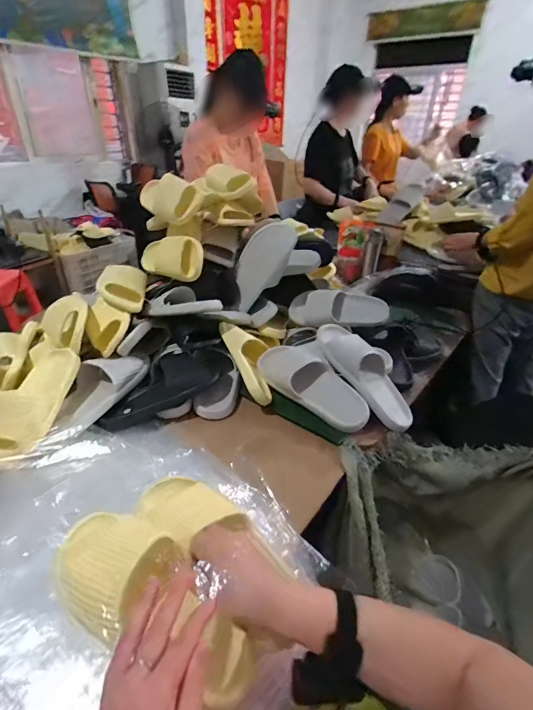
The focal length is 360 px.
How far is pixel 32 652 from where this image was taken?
383mm

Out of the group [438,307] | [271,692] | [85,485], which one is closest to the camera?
[271,692]

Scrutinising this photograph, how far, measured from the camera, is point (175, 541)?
0.410 meters

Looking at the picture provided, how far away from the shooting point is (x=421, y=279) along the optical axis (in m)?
1.548

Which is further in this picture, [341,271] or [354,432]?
[341,271]

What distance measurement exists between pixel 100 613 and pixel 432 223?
84.52 inches

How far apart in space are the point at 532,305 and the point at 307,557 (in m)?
1.256

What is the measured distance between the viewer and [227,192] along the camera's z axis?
3.088 feet

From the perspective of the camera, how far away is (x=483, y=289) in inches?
51.35

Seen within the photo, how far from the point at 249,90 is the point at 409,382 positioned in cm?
138.1

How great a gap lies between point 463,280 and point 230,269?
0.991 metres

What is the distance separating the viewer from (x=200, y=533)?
42.0 cm

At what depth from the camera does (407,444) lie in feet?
2.734

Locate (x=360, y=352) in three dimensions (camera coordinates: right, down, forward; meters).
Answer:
(0.215, -0.007, 0.828)

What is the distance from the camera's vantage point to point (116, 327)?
824 millimetres

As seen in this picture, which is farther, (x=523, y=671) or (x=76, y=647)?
(x=76, y=647)

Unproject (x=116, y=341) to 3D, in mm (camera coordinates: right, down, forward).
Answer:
(-331, -29, 799)

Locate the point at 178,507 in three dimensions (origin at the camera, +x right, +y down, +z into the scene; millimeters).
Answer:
(-110, 192, 454)

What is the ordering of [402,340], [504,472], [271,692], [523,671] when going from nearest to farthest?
[523,671]
[271,692]
[504,472]
[402,340]

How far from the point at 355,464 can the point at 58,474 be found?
1.694ft

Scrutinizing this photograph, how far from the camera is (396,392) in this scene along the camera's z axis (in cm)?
82.1

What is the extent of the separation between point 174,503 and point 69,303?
21.66 inches
